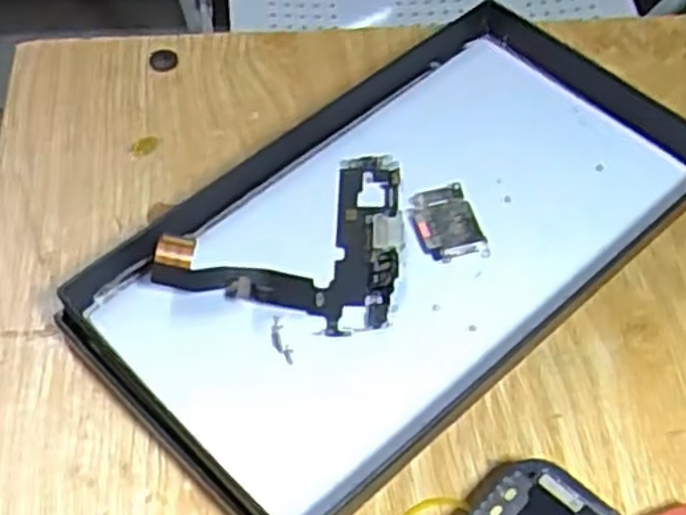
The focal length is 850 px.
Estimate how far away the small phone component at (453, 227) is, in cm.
25.0
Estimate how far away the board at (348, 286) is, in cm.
24.7
